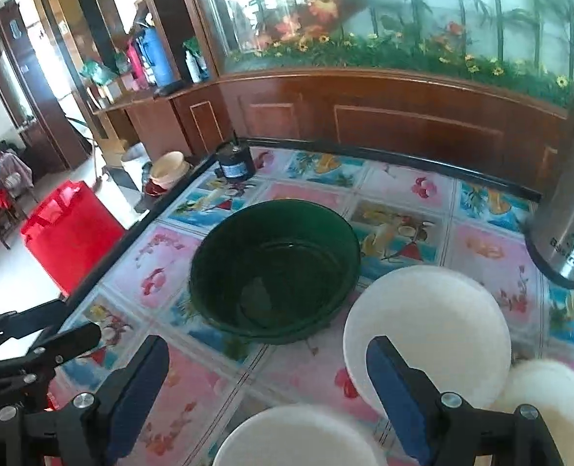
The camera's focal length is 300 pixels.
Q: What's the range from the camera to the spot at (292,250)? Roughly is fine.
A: 362 millimetres
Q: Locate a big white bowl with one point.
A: (427,328)
